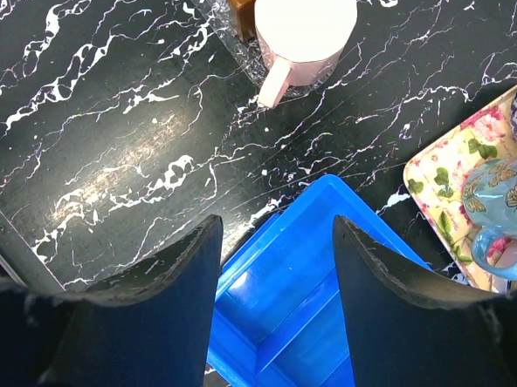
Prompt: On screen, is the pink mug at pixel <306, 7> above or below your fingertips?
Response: Above.

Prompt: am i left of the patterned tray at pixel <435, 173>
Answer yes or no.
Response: Yes.

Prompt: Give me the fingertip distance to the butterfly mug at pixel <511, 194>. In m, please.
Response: Roughly 0.261 m.

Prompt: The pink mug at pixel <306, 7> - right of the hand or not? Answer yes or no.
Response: Yes.

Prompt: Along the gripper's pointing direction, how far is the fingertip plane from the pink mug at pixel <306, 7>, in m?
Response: Roughly 0.203 m.

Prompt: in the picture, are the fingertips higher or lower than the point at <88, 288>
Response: Higher.

